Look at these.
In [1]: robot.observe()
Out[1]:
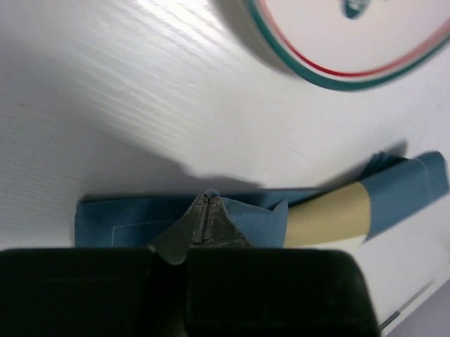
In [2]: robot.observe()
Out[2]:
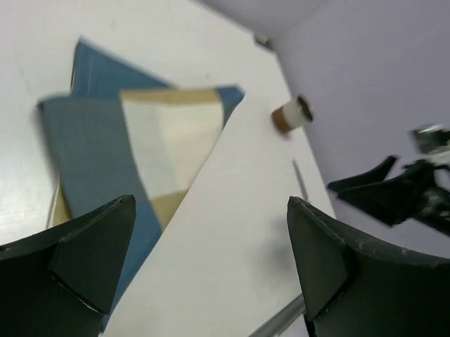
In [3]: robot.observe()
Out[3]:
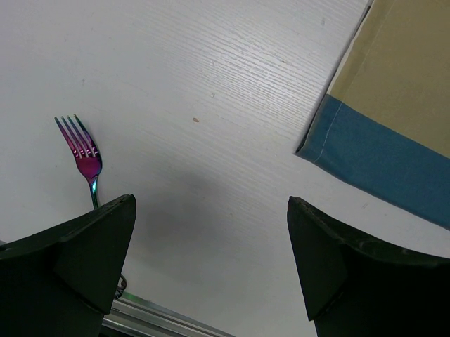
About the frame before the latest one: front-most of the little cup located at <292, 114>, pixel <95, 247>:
Pixel <95, 247>.
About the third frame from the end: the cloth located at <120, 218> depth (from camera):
6.4 inches.
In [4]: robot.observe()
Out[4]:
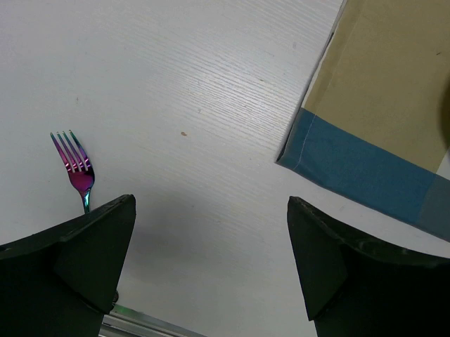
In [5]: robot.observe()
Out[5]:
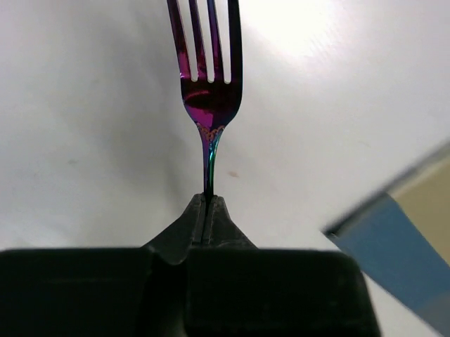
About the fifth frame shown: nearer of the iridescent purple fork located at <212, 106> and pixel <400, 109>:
The iridescent purple fork located at <212, 106>.
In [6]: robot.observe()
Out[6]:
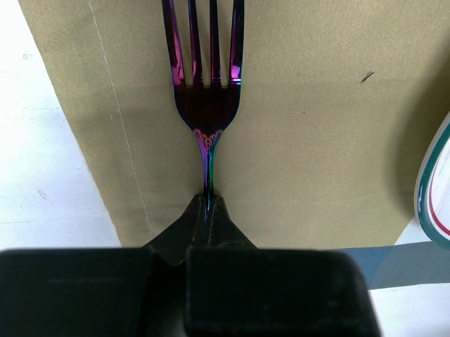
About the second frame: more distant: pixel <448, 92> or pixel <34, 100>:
Pixel <448, 92>.
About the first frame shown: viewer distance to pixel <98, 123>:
5.3 inches.
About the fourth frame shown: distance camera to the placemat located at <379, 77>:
11.9 inches.
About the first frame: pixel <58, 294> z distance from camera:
1.2 inches.
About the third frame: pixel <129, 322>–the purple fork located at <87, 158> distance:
7.7 inches.
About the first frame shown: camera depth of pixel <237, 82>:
6.1 inches.
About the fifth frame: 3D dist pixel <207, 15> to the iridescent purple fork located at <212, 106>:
2.7 inches.
